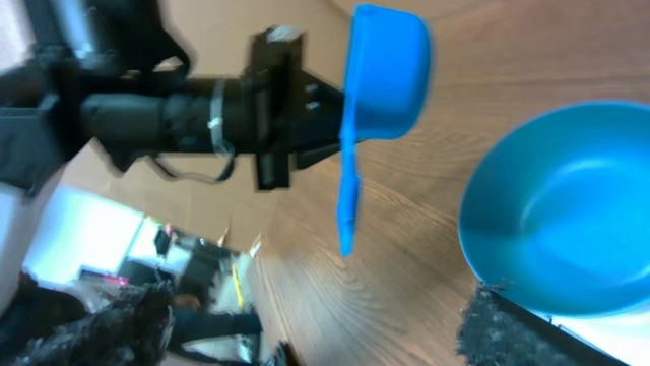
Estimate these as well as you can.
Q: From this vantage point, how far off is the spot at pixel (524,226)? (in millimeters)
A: 317
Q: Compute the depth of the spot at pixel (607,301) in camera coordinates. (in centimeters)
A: 24.0
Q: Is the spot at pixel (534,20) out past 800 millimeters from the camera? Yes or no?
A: No
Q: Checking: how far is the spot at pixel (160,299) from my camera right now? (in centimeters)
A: 8.9
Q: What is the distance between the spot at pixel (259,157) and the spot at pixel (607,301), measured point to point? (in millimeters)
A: 274
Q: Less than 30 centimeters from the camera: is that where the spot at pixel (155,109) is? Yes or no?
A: Yes
